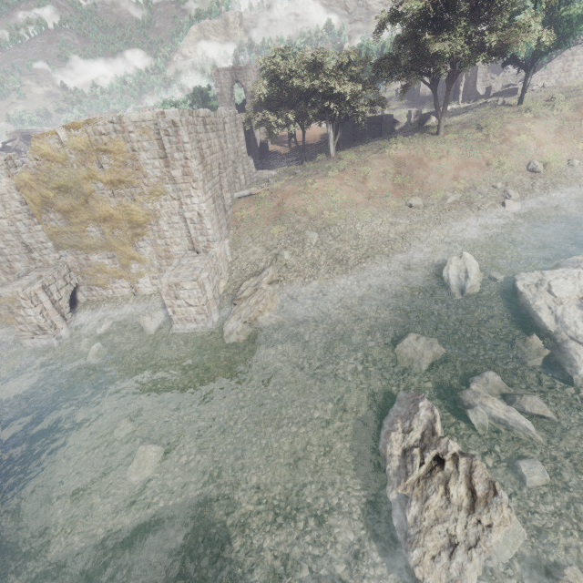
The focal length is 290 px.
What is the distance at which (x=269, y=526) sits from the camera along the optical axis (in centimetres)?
822

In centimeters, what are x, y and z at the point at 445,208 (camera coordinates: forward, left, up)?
(2133, -1130, 610)

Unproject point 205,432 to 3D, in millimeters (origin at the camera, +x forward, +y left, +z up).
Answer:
(11094, 3276, -5356)

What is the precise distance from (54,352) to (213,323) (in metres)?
9.19

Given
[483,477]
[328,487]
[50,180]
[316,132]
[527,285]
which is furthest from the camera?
[316,132]

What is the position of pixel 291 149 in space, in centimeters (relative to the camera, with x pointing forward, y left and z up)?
(4125, -6, 2004)

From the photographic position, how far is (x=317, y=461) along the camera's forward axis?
942cm

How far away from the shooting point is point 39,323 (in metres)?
16.0

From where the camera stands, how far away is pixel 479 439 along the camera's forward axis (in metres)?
9.14

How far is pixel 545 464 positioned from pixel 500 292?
8468mm

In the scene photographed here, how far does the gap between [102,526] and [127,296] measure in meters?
12.7

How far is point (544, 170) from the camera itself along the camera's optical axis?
22.7 metres

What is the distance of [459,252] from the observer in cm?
1739

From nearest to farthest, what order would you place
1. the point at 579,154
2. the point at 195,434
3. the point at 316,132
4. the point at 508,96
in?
the point at 195,434, the point at 579,154, the point at 508,96, the point at 316,132

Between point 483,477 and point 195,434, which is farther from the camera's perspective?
point 195,434

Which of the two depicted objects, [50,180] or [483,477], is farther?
[50,180]

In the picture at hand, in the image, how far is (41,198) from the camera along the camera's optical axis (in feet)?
51.2

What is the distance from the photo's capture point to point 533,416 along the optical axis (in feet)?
31.0

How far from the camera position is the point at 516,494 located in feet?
25.7

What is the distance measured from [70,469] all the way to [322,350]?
10.8m

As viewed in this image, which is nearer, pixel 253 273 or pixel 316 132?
pixel 253 273

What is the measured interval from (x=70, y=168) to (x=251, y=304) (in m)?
11.6

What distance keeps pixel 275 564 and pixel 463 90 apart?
57.6 meters
